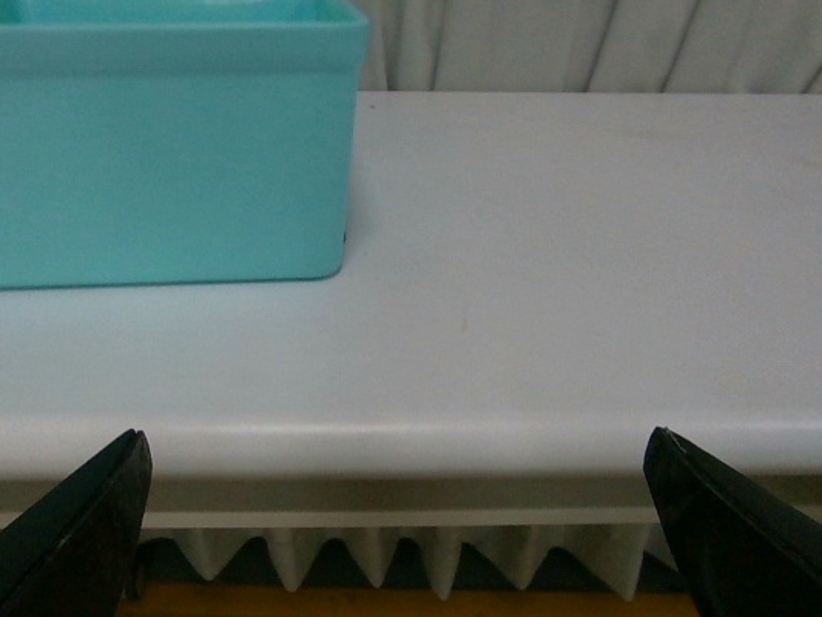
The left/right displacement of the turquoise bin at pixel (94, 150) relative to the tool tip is 10.6 centimetres to the left.
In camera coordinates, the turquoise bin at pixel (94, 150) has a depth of 25.2 centimetres.
